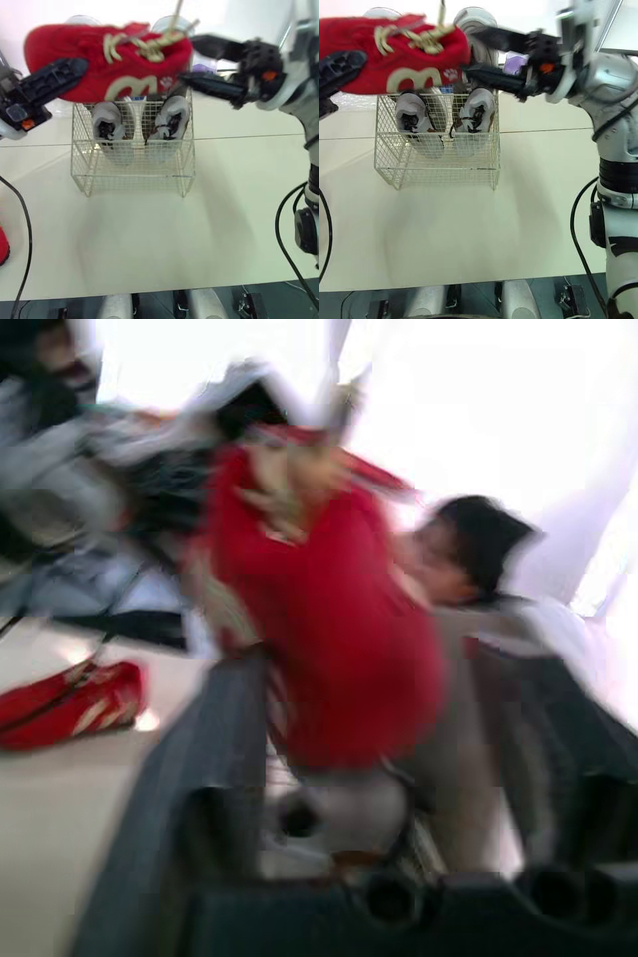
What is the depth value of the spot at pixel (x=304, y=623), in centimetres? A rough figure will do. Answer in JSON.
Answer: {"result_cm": 10}
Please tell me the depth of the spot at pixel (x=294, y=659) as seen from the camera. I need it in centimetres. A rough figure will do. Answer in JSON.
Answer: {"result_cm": 10}
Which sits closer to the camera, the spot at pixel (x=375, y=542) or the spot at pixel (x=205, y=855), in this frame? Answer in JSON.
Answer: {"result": "spot at pixel (x=205, y=855)"}
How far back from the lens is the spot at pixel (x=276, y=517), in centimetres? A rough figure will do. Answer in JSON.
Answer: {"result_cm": 11}
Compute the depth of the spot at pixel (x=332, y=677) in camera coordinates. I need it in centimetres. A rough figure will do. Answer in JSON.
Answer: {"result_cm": 10}
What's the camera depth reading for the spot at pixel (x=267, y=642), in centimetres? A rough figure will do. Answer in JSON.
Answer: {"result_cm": 10}
